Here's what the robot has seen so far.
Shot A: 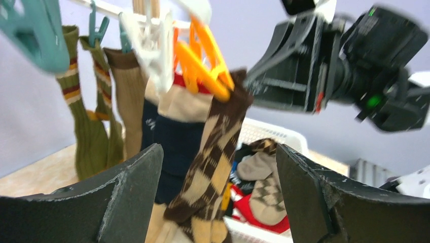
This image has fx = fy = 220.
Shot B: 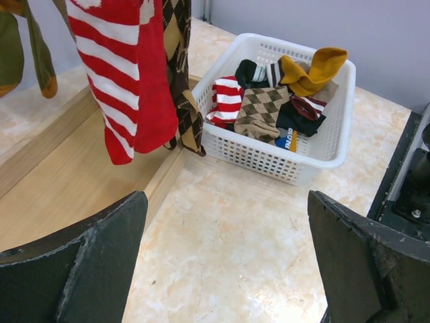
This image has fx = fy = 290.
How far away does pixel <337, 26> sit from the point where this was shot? 0.753 m
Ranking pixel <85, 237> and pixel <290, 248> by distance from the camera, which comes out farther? pixel <290, 248>
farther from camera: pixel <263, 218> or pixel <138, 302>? pixel <263, 218>
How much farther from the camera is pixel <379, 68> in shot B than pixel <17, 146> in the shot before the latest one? 0.226 m
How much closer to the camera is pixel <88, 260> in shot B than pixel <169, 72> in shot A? 0.072 m
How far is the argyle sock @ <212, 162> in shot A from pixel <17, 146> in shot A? 0.568 m
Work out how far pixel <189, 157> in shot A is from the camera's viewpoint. 0.287 m
